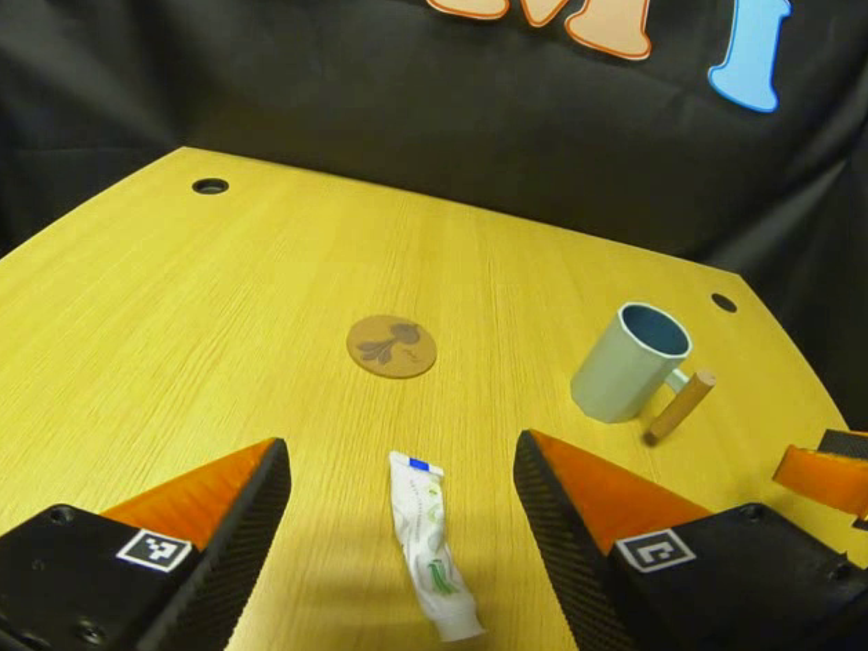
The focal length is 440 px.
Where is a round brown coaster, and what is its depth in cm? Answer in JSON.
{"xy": [392, 348], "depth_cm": 39.2}
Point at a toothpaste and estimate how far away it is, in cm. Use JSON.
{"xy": [431, 545], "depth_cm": 21.6}
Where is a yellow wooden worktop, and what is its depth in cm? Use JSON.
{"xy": [104, 348], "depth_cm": 31.0}
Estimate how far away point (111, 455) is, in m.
0.229
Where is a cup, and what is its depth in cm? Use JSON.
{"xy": [632, 362], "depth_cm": 29.9}
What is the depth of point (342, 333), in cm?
40.2
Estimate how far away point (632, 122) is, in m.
0.613
